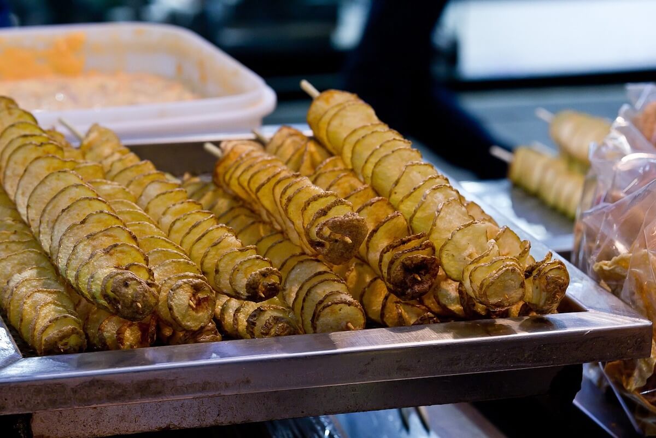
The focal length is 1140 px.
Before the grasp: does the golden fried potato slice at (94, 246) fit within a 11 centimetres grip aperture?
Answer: Yes.
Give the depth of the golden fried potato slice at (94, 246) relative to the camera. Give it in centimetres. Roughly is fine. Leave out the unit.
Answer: 72
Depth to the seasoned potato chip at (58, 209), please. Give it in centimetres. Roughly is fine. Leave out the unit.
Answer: 77
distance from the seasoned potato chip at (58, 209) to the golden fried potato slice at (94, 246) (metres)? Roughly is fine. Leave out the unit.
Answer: 0.06
